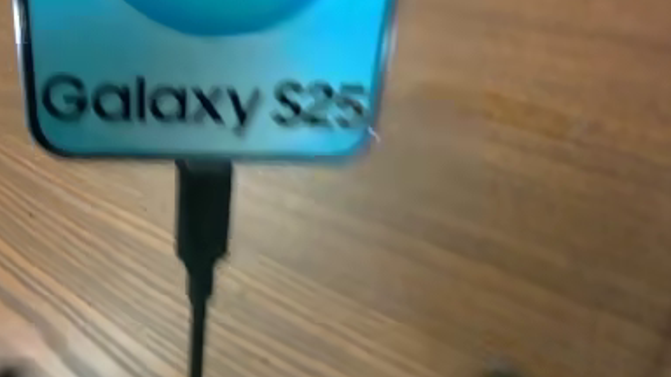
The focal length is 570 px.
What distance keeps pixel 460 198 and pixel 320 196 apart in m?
0.081

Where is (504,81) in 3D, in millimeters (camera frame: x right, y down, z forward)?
(91, -59, 329)

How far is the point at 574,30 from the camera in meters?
0.323

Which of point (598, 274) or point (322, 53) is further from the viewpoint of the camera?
point (598, 274)

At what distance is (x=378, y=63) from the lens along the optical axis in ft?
0.375

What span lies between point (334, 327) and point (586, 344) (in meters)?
0.128

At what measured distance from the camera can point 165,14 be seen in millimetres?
100

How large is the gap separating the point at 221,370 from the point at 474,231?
0.574 feet

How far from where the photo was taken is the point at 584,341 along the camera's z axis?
0.971 feet

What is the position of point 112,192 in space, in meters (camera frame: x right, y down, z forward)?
(-0.164, 0.003, 0.399)

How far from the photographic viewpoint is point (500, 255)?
1.030 ft

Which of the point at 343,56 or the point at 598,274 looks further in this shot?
the point at 598,274

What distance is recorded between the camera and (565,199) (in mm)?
310

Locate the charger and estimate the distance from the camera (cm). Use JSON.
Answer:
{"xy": [200, 226], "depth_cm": 12.4}

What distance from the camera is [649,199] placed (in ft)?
0.979

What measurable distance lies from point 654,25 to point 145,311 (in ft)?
1.115

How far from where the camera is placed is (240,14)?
0.103m

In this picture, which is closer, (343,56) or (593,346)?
(343,56)
